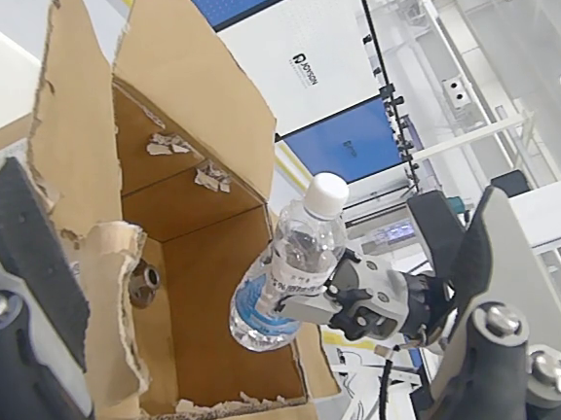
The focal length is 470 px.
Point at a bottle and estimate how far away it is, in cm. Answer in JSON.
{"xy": [309, 238], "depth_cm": 34.9}
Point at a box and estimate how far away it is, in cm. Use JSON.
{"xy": [170, 377], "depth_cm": 53.5}
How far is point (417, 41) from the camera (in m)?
8.408
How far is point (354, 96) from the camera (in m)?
3.711
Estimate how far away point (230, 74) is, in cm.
51.4
